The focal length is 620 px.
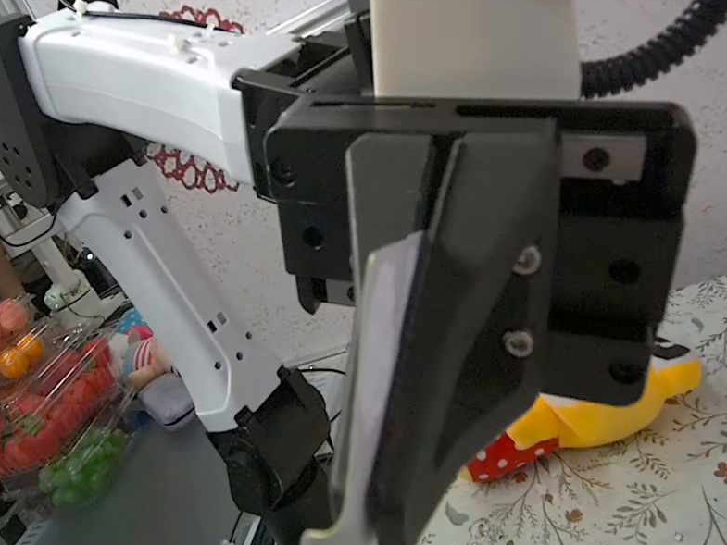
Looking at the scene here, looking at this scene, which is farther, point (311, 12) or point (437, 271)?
point (311, 12)

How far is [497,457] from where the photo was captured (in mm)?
496

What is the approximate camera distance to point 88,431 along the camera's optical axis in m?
0.780

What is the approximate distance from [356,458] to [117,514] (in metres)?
0.723

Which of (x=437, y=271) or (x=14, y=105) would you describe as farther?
(x=14, y=105)

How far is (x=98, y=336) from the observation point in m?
0.824

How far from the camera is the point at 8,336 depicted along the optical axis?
76.2 cm

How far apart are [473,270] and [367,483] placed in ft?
0.131

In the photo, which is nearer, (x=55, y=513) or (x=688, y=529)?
(x=688, y=529)

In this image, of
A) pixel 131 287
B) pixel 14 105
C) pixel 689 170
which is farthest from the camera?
pixel 131 287

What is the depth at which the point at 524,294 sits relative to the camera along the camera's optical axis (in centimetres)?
13.8

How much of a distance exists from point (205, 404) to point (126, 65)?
240 millimetres

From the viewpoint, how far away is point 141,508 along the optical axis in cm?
70.4

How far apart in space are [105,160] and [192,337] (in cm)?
12.9

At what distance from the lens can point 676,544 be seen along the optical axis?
1.386 feet

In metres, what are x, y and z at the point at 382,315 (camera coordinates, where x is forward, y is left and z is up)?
(0.110, -0.003, -0.007)

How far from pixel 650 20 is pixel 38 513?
2.862 ft

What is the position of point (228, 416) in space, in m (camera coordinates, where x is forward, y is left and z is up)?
(0.446, 0.100, -0.097)

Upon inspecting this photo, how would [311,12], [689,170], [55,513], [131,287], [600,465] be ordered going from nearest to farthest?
[689,170] → [131,287] → [600,465] → [311,12] → [55,513]

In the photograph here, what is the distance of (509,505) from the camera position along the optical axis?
501mm

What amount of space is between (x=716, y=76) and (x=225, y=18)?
504mm

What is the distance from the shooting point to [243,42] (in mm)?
298

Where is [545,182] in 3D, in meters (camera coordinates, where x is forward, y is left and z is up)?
(0.130, -0.036, 0.017)
